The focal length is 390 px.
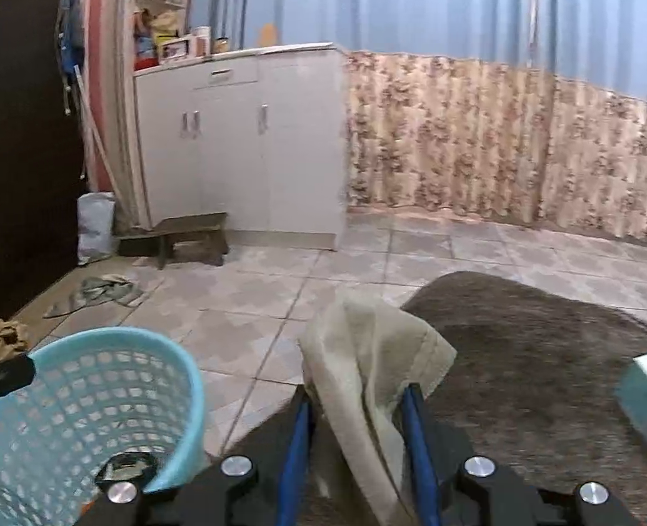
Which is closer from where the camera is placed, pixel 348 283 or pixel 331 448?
pixel 331 448

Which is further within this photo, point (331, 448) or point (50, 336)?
point (50, 336)

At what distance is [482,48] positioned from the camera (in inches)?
68.63

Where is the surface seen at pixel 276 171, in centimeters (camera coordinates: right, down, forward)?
(-21.0, -40.7, 167.0)

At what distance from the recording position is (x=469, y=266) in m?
1.633

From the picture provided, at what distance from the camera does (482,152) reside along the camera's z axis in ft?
6.563

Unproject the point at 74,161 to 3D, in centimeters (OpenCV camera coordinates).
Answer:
(-126.9, -53.5, 161.8)

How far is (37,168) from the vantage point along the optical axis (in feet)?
4.576

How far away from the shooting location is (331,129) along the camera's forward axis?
1.560m

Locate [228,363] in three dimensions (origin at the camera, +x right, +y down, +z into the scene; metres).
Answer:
(-0.281, 0.287, 1.078)

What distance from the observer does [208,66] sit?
1495 mm

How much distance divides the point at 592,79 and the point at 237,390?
2.345m

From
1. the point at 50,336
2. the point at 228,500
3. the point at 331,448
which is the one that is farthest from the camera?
the point at 50,336

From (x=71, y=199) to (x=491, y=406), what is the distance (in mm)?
2018

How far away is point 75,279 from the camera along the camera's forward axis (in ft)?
5.200

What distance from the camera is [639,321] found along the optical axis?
335 millimetres

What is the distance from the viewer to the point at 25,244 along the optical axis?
1382 mm

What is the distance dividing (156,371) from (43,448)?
0.577 ft

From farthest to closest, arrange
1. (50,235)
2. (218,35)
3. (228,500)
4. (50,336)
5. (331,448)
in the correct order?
(218,35), (50,235), (50,336), (331,448), (228,500)

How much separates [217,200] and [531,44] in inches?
73.56

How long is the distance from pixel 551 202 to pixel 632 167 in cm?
63.6

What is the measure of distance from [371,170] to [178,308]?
137.0 centimetres

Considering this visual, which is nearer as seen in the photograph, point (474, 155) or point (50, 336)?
point (50, 336)
